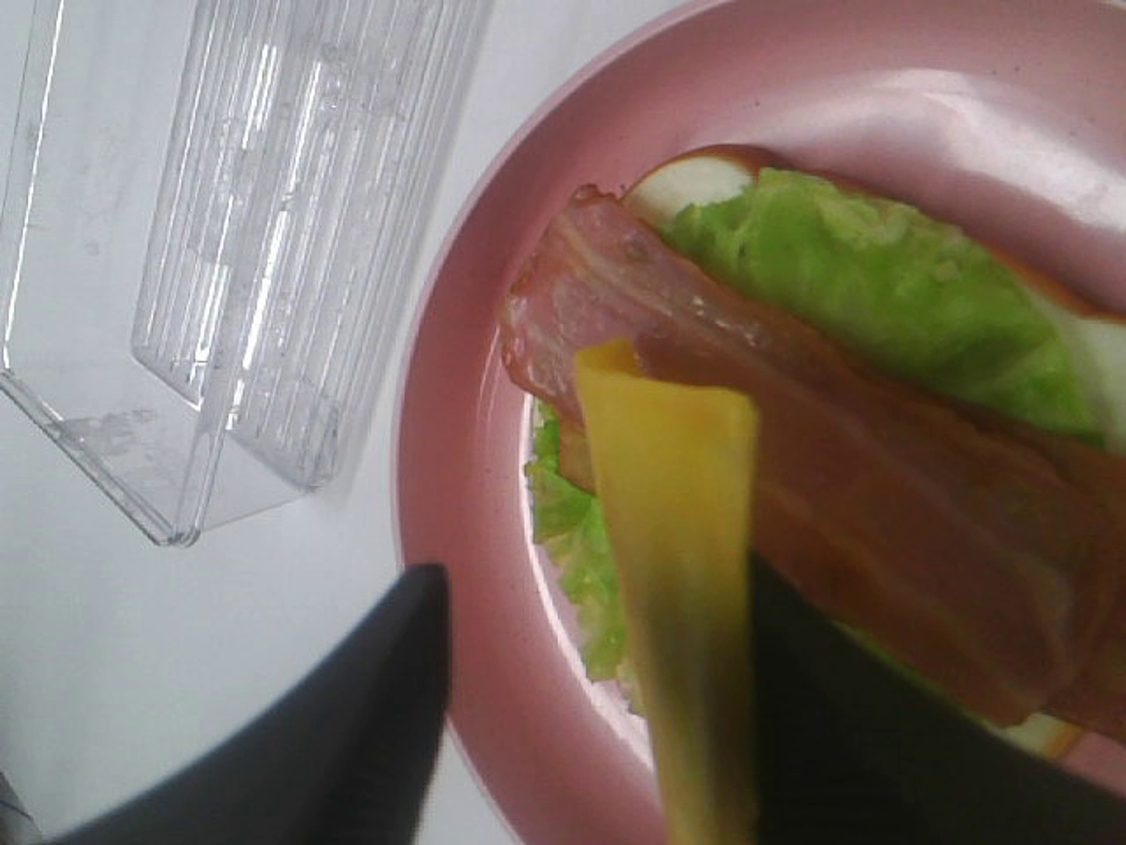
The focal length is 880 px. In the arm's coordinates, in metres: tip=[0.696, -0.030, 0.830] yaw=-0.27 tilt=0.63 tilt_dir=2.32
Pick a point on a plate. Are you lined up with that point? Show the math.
Plate: pixel (968, 106)
Where the gripper would land, going straight down: (774, 511)
Offset right in the image ≈ 0.039 m
Offset up in the image ≈ 0.083 m
Image right, in the arm's axes = (cos(yaw), sin(yaw)) = (cos(-0.27), sin(-0.27)) = (0.964, -0.267)
Image up, in the arm's axes = (-sin(yaw), cos(yaw)) = (0.267, 0.964)
Move = offset right × image right + offset up × image up = 0.039 × (0.964, -0.267) + 0.083 × (0.267, 0.964) = (0.060, 0.070) m
Target = tip + move = (0.696, -0.030) + (0.060, 0.070) = (0.756, 0.040) m
Length of the move = √(0.060² + 0.070²) = 0.092 m
Lined up (within 0.02 m)? 0.092 ≥ 0.02, so no
